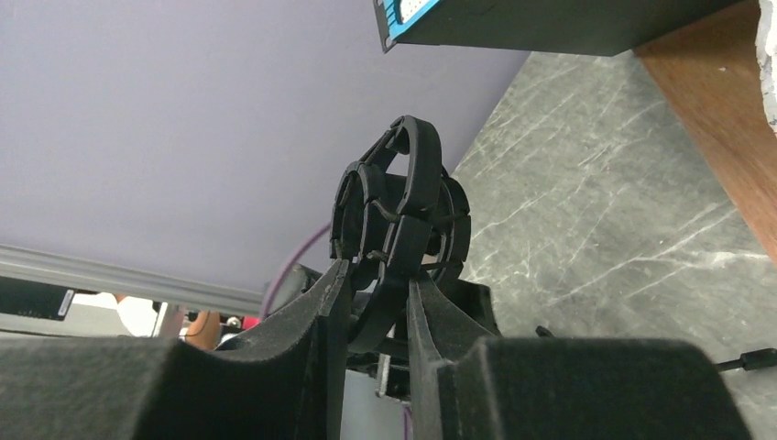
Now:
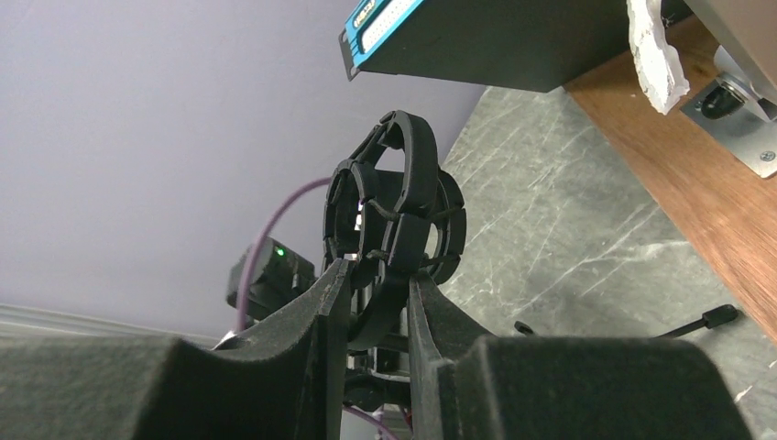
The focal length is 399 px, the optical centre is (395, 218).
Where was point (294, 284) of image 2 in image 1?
moved
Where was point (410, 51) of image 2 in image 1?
[456, 22]
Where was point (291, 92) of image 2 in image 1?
[322, 45]
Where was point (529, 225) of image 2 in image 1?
[575, 208]
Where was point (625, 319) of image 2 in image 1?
[677, 330]
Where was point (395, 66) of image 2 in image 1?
[437, 37]
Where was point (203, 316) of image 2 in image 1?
[237, 271]
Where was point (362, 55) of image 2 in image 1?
[399, 26]
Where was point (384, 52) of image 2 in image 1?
[425, 24]
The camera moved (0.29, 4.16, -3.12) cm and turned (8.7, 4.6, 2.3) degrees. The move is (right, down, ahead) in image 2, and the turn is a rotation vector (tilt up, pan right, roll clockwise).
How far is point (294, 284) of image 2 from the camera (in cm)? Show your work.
Match in image 1: it moved, so can't triangulate
Depth by eye ≈ 35.3 cm
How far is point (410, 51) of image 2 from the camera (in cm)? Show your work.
Match in image 1: (456, 22)
Lens distortion: small
With the camera's turn undone = (456, 22) rotated by (-8.7, -4.6, -2.3) degrees = (415, 92)
Parallax in y = 92 − 51 = 41 px
Pixels from centre = 92 − 218 = -126 px
Depth = (focal length × move down − pixels from centre × move ahead) / parallax = (399 × 4.16 − (-126) × (-3.12)) / 41 = (1659.84 − 393.12) / 41 = 1266.72 / 41 = 30.9 cm
